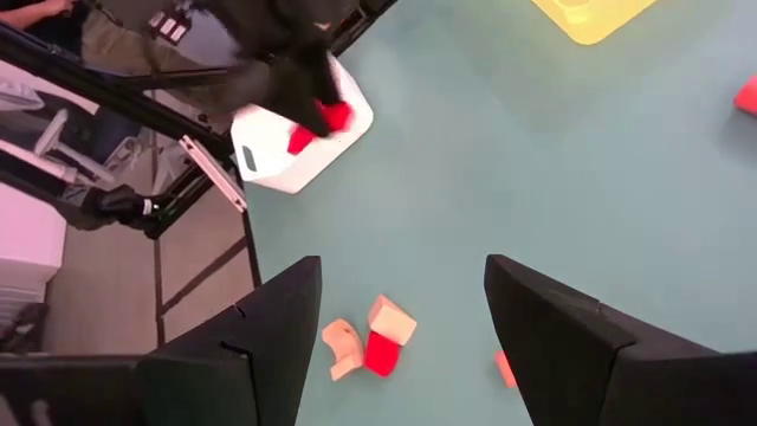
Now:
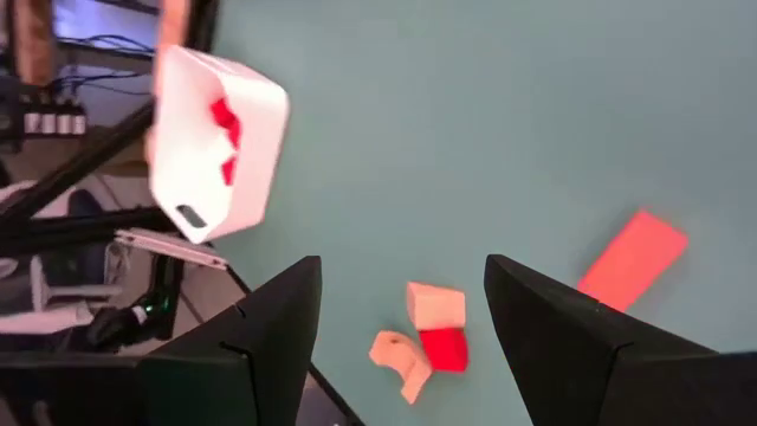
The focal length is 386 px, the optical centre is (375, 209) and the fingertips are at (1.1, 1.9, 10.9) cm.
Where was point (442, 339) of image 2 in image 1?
[384, 344]
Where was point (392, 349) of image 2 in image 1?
[341, 335]
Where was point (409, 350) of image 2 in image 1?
[354, 342]
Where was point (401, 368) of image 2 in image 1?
[339, 352]
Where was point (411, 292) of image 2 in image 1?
[380, 302]
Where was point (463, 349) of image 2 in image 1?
[393, 360]
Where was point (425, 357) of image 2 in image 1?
[362, 353]
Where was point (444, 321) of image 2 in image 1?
[392, 333]
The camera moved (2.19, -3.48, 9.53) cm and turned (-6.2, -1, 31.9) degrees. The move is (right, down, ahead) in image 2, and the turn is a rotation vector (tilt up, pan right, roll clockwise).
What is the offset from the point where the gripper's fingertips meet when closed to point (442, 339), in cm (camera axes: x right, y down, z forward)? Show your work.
Same point in image 1: (384, 344)
Lens distortion: small
Without the rotation = (384, 344) rotated by (6.2, 1, -31.9) degrees = (447, 275)
Parallax in y = 275 - 339 = -64 px
Pixels from centre = 275 - 209 = 66 px
Depth = (focal length × move down - pixels from centre × move ahead) / parallax = (386 × (-3.48) - 66 × 9.53) / (-64) = (-1343.28 - 628.98) / (-64) = -1972.26 / (-64) = 30.8 cm
Right of the camera = (x - centre x) × depth / focal length = (442 - 375) × 30.8 / 386 = 5.3 cm
Down from the camera = (y - centre y) × depth / focal length = (339 - 209) × 30.8 / 386 = 10.4 cm
Offset = (right, down, depth) - fingertips = (5.3, 10.4, 30.8) - (1.1, 1.9, 10.9) = (4.2, 8.5, 19.9) cm
Between the fingers? no
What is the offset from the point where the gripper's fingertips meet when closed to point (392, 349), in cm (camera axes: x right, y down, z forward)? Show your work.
Same point in image 1: (341, 335)
Lens distortion: small
Without the rotation = (341, 335) rotated by (6.2, 1, -31.9) degrees = (407, 289)
Parallax in y = 289 - 349 = -60 px
Pixels from centre = 289 - 209 = 80 px
Depth = (focal length × move down - pixels from centre × move ahead) / parallax = (386 × (-3.48) - 80 × 9.53) / (-60) = (-1343.28 - 762.4) / (-60) = -2105.68 / (-60) = 35.1 cm
Right of the camera = (x - centre x) × depth / focal length = (392 - 375) × 35.1 / 386 = 1.5 cm
Down from the camera = (y - centre y) × depth / focal length = (349 - 209) × 35.1 / 386 = 12.7 cm
Offset = (right, down, depth) - fingertips = (1.5, 12.7, 35.1) - (1.1, 1.9, 10.9) = (0.4, 10.8, 24.2) cm
Between the fingers? no
